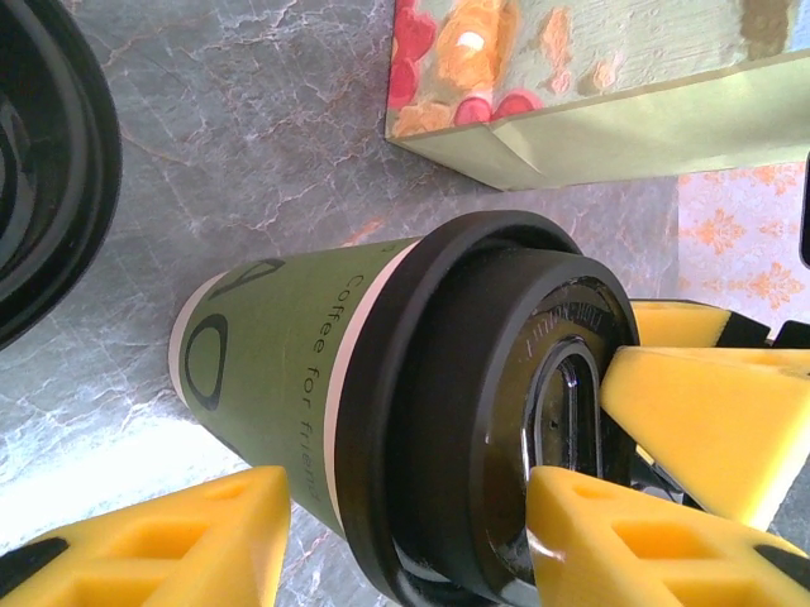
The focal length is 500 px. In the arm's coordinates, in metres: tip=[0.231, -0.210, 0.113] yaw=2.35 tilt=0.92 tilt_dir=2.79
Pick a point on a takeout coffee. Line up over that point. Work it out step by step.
Takeout coffee: pixel (291, 367)
Spot straight below the gripper: (405, 488)
Error right in the image ≈ -0.006 m
Error up in the image ≈ 0.022 m
Image right, in the arm's axes = (cos(yaw), sin(yaw)) = (cos(2.35), sin(2.35)) = (-0.703, 0.711)
Image up, in the arm's axes = (-sin(yaw), cos(yaw)) = (-0.711, -0.703)
Move = error right × image right + error up × image up = -0.006 × (-0.703, 0.711) + 0.022 × (-0.711, -0.703) = (-0.011, -0.020) m
Goal = tip + move = (0.231, -0.210) + (-0.011, -0.020) = (0.220, -0.230) m
Distance to move = √((-0.011)² + (-0.020)²) = 0.023 m
Lined up already (within 0.02 m)? 0.023 ≥ 0.02, so no
